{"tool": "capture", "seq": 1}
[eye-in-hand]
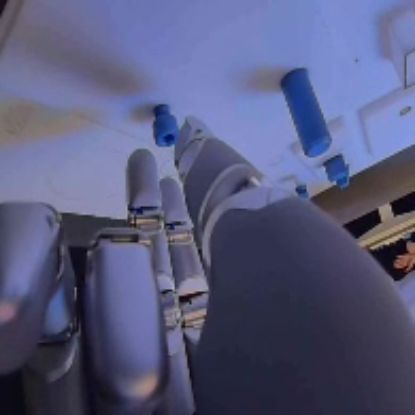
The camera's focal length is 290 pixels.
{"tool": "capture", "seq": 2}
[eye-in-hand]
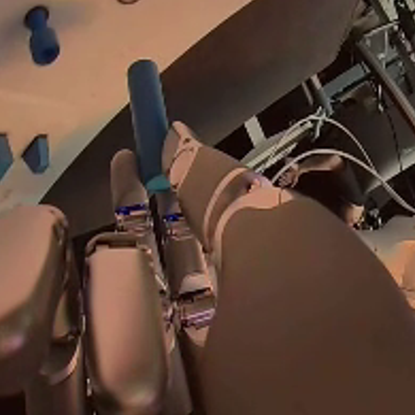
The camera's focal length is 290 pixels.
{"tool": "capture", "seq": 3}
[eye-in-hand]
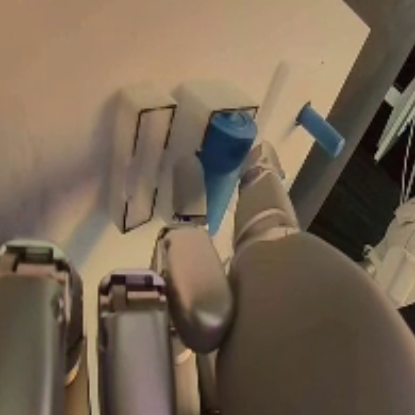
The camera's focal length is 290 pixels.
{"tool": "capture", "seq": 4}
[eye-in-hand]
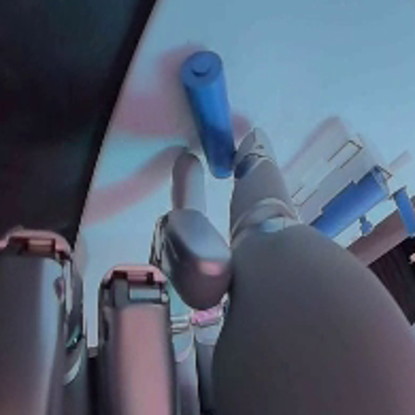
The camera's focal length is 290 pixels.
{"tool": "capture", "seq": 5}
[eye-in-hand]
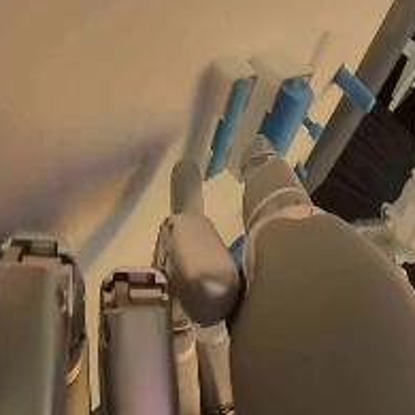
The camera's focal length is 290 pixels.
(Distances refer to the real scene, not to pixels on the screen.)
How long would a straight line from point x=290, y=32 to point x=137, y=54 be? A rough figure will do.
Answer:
105 millimeters
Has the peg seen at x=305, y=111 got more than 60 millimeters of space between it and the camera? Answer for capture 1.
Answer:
Yes
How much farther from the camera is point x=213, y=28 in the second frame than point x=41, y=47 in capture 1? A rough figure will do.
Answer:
131 millimeters
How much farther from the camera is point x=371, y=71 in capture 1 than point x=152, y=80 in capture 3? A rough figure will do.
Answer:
58 millimeters
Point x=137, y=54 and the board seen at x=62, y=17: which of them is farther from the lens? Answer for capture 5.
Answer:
Point x=137, y=54
